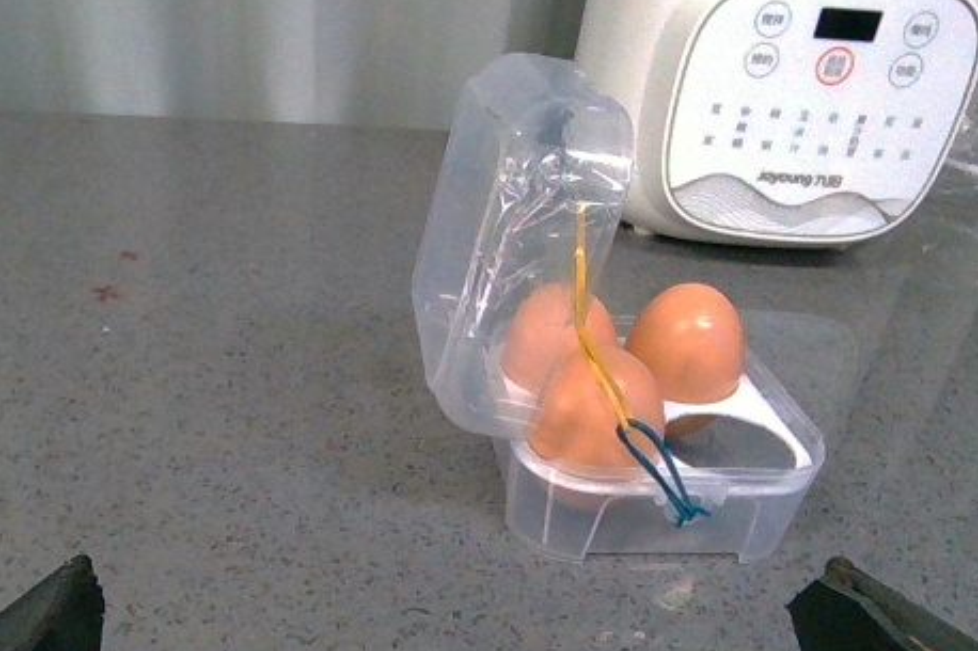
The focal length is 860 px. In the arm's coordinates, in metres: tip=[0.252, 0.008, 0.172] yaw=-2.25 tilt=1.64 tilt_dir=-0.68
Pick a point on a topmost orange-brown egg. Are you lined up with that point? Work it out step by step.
Topmost orange-brown egg: at (688, 331)
Where the gripper would land if lowered vertically: below the picture
Error right in the picture ~ 0.100 m
Error up in the picture ~ 0.188 m
Picture right, in the arm's axes = (cos(yaw), sin(yaw)) = (cos(-2.25), sin(-2.25)) = (-0.628, -0.778)
Picture up, in the arm's axes = (-sin(yaw), cos(yaw)) = (0.778, -0.628)
Move = error right * picture right + error up * picture up = 0.100 * (-0.628, -0.778) + 0.188 * (0.778, -0.628) = (0.083, -0.196) m
Goal = tip + move = (0.252, 0.008) + (0.083, -0.196) = (0.335, -0.188) m
Length of the move = sqrt(0.083**2 + (-0.196)**2) = 0.213 m
Lined up (within 0.02 m)? 0.213 >= 0.02, so no
